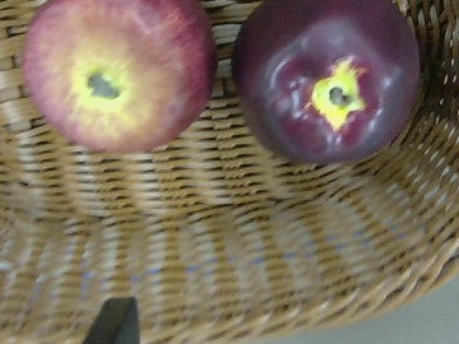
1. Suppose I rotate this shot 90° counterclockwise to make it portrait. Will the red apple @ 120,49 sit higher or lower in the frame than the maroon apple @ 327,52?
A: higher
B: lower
B: lower
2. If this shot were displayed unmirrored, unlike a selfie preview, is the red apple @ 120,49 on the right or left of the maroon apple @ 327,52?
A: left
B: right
A: left
